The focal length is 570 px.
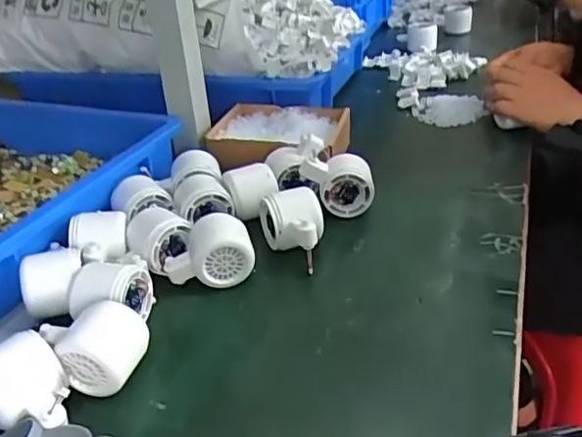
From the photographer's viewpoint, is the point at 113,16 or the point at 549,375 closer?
the point at 113,16

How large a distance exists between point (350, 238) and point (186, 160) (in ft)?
0.743

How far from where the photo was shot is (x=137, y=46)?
86.8 centimetres

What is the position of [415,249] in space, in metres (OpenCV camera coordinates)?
(0.129, 0.032, 0.594)

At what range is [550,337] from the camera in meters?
0.929

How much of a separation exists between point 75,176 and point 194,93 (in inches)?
7.63

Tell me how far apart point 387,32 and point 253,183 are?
1.149 metres

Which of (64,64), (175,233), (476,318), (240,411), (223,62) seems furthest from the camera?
(64,64)

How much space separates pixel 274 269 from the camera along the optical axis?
0.587 m

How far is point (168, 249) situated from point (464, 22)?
132.7 centimetres

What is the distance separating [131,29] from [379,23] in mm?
914

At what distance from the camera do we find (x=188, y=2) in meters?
0.705

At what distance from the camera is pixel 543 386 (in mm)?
1006

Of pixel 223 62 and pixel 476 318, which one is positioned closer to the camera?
pixel 476 318

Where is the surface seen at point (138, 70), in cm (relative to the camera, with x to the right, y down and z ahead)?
(-24.1, -23.5, 90.8)

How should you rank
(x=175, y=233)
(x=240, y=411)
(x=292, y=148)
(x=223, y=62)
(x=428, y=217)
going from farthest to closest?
(x=223, y=62) > (x=292, y=148) > (x=428, y=217) > (x=175, y=233) > (x=240, y=411)

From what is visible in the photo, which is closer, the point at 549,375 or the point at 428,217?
the point at 428,217

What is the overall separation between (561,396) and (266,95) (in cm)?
72.4

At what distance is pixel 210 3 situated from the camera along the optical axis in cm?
83.4

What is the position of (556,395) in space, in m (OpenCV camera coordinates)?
(0.463, 0.309, 1.005)

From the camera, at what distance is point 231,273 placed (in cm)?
55.3

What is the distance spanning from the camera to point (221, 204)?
2.054 feet

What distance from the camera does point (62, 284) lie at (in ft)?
1.677
